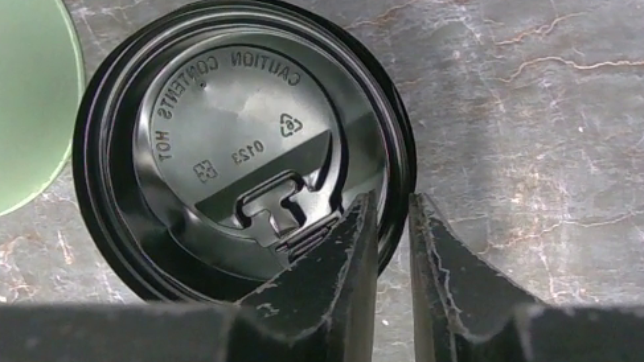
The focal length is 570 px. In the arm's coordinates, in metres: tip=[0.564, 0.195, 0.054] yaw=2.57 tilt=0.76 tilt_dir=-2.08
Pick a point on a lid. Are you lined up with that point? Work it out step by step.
Lid: at (242, 119)
Going straight down, the gripper lands at: (393, 199)
Gap right in the image ≈ -0.042 m
Gap up in the image ≈ 0.021 m
Image right, in the arm's axes = (cos(yaw), sin(yaw)) = (cos(2.57), sin(2.57)) = (-0.841, 0.541)
Image up, in the arm's axes = (-sin(yaw), cos(yaw)) = (-0.541, -0.841)
Move = gap right × image right + gap up × image up = -0.042 × (-0.841, 0.541) + 0.021 × (-0.541, -0.841) = (0.024, -0.040) m
Target = tip + move = (0.564, 0.195) + (0.024, -0.040) = (0.588, 0.155) m
Distance to move = √(0.024² + (-0.040)²) = 0.047 m
Lined up (within 0.02 m)? 0.047 ≥ 0.02, so no
